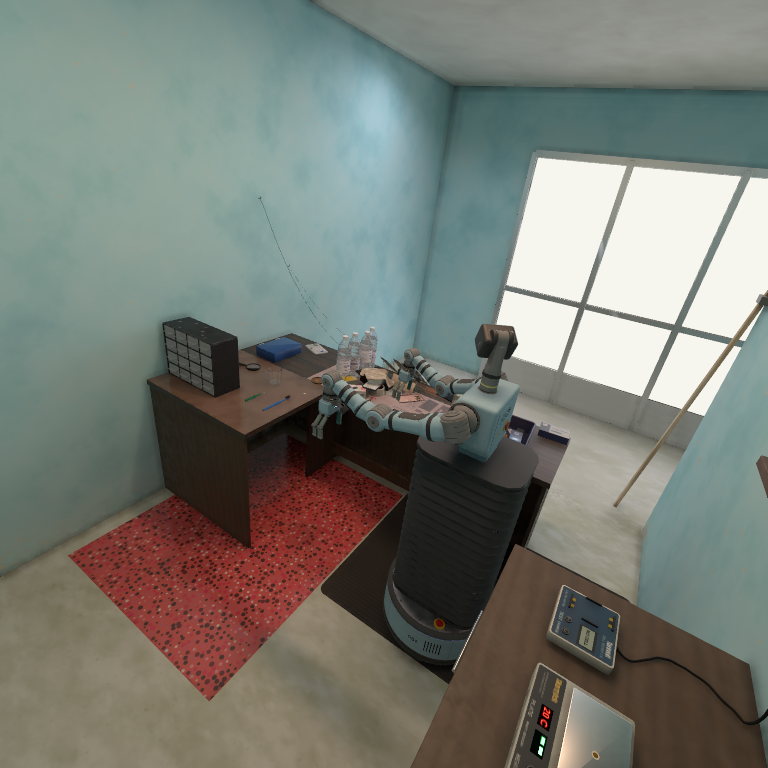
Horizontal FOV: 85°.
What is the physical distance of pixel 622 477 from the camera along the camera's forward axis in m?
3.25

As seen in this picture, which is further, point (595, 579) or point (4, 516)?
point (595, 579)

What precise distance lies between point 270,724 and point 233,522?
951 millimetres

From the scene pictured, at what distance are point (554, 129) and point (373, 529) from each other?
11.687 ft

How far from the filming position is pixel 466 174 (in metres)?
4.04

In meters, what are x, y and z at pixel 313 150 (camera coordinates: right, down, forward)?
(-0.456, -1.512, 2.680)

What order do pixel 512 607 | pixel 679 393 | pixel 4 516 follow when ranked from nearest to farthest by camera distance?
1. pixel 512 607
2. pixel 4 516
3. pixel 679 393

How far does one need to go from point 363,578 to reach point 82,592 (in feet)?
4.33

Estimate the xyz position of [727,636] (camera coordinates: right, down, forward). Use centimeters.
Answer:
(99.9, 73.4, 120.4)

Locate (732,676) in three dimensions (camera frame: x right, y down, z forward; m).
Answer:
(0.854, 0.717, 1.015)

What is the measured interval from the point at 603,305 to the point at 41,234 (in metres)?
3.96

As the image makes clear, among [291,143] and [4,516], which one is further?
[291,143]

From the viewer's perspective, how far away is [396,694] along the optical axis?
5.589 feet

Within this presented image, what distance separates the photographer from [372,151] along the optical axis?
3.17m

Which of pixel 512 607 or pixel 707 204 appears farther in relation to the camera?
pixel 707 204

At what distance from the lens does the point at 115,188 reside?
1812 millimetres

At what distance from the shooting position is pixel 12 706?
152.0 cm

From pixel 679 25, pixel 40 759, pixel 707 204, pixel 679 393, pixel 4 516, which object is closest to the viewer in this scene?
pixel 40 759

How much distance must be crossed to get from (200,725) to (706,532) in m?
2.09

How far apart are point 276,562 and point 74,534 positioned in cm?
107.6

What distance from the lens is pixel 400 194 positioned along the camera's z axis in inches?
145.27

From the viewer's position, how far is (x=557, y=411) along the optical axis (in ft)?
13.53

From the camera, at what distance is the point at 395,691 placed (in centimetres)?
171.3
